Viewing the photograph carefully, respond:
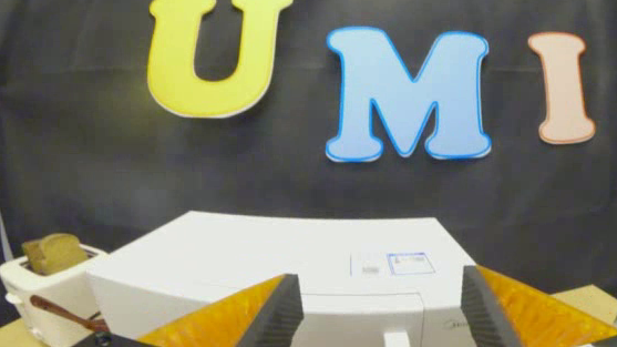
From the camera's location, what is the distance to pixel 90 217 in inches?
28.20

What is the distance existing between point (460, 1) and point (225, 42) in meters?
0.572

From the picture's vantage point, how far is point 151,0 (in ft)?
2.344

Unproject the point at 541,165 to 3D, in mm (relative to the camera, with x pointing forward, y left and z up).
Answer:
(706, -541, 2)

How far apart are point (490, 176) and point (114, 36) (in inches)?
37.88

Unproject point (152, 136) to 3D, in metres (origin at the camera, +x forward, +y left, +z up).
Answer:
(0.719, 0.344, 0.076)

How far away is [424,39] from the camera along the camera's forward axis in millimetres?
714

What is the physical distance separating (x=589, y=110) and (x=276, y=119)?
782 millimetres

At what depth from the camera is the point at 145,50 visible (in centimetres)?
71.2

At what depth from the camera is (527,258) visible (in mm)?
716

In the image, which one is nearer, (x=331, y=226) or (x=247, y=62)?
(x=331, y=226)

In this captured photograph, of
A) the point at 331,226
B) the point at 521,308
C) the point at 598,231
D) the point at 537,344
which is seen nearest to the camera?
the point at 537,344

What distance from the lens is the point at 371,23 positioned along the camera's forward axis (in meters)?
0.715

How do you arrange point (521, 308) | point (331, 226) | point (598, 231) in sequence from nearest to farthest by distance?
1. point (521, 308)
2. point (331, 226)
3. point (598, 231)

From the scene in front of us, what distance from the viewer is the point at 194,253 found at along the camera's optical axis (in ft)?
1.353

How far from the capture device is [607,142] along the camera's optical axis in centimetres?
67.5

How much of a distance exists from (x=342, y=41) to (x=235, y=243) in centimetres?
53.1

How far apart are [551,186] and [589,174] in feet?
0.420

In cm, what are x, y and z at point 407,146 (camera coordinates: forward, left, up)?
(72.8, -20.8, 6.2)

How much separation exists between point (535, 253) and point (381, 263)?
1.867ft

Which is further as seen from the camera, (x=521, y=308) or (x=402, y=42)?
(x=402, y=42)

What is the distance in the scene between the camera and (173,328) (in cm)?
11.0

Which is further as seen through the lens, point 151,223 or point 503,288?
point 151,223
